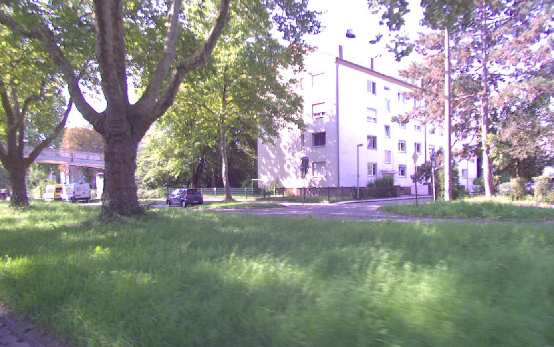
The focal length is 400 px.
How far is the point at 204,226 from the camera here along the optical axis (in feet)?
31.4

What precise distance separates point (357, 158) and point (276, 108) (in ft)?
27.5

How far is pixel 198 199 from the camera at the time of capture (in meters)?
33.5

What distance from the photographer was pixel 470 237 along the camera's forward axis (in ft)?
21.1

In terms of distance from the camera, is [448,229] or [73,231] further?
[73,231]

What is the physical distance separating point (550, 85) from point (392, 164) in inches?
962

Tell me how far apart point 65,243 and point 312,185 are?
3147cm

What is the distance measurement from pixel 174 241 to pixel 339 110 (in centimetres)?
3090

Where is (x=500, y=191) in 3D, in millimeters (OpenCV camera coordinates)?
(16282, 1270, 28116)

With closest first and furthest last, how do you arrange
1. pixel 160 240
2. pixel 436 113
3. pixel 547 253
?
pixel 547 253 → pixel 160 240 → pixel 436 113

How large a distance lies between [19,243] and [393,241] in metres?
7.62

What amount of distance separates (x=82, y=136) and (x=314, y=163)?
54.5m

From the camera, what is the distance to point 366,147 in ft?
131

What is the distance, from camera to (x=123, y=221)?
10.7 m

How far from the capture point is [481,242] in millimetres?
6318

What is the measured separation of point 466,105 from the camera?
2844 cm

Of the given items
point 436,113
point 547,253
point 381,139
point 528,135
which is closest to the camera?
point 547,253

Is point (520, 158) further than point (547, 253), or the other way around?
point (520, 158)

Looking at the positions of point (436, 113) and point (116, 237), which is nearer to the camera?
point (116, 237)

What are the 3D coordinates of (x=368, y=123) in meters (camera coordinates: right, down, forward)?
(9.37, -4.95, 40.49)

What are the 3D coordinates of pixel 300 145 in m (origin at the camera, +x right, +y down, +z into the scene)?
(2.33, -2.67, 39.83)

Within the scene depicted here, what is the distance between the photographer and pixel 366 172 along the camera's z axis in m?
39.8

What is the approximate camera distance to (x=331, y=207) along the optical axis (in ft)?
87.3
